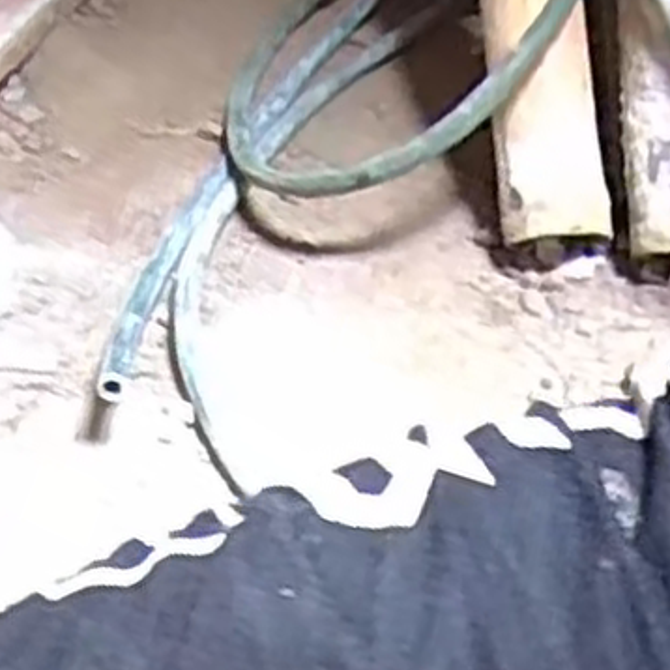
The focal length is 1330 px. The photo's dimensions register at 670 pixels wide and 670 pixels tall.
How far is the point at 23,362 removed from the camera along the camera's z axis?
1.05 metres

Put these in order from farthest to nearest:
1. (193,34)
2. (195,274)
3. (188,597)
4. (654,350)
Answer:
(193,34) > (195,274) > (654,350) > (188,597)

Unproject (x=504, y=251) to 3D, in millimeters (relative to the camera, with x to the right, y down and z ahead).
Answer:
(137, -68, 1096)

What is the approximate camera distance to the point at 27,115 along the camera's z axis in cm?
131.1

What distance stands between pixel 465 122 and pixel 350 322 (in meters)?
0.18

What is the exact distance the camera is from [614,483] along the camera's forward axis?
26.9 centimetres

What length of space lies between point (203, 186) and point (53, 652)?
94.6cm

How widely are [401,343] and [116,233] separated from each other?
0.958ft

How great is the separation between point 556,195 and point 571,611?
811mm

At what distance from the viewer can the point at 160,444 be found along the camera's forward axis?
0.95 metres

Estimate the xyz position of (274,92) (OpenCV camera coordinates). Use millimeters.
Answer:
(-57, -231, 1256)

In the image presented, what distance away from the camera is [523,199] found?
1.05 m

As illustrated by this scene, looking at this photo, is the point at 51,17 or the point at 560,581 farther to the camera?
the point at 51,17

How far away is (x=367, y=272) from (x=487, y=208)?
0.12 metres

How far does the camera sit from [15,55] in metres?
1.36

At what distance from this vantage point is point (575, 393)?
0.96 m

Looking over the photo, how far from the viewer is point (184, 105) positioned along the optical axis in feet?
4.34

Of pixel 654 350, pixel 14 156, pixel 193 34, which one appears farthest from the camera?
pixel 193 34

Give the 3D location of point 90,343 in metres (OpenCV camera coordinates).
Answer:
(-0.198, 0.007, 1.069)

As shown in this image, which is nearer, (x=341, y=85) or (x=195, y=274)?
(x=195, y=274)

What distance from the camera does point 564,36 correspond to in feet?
3.37

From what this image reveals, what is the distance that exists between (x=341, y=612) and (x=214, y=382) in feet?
2.39

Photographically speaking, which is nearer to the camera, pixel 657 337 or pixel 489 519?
pixel 489 519
